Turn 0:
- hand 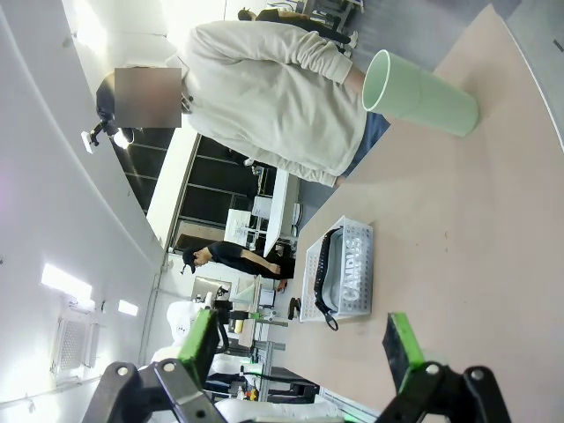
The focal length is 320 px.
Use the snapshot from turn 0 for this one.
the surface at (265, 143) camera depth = 93.3 centimeters
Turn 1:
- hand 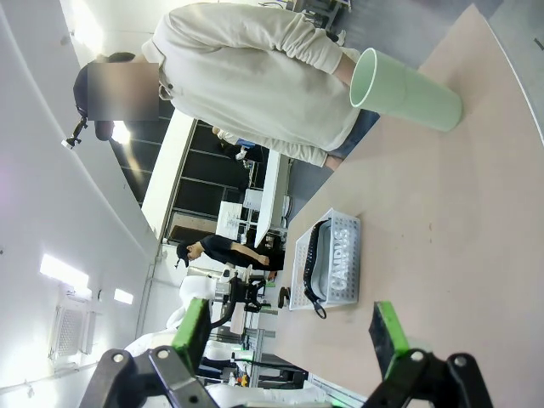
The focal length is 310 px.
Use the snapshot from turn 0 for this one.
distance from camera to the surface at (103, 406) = 7.4 centimeters
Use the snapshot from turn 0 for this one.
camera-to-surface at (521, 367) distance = 21.9 centimeters
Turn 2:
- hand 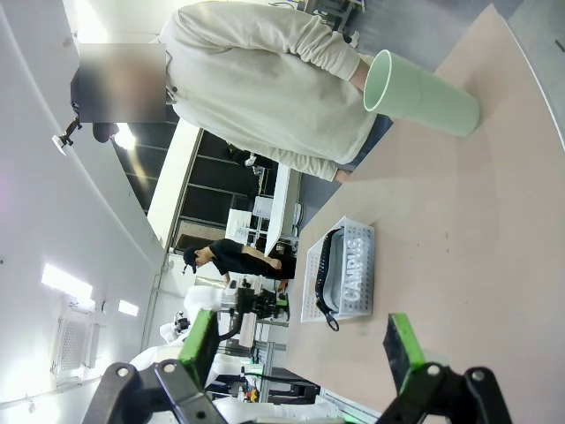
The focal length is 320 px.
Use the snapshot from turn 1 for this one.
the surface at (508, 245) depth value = 24.9 centimeters
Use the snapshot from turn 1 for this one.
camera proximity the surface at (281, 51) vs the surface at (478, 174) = the surface at (478, 174)
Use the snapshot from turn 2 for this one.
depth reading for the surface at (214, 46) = 68.4 centimeters
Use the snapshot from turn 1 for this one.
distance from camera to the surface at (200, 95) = 79.7 centimeters
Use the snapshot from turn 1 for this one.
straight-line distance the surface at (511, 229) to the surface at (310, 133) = 67.3 centimeters
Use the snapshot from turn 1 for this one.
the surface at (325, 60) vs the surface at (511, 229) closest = the surface at (511, 229)
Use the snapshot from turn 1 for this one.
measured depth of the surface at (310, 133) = 86.1 centimeters
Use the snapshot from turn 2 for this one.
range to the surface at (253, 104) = 78.2 centimeters
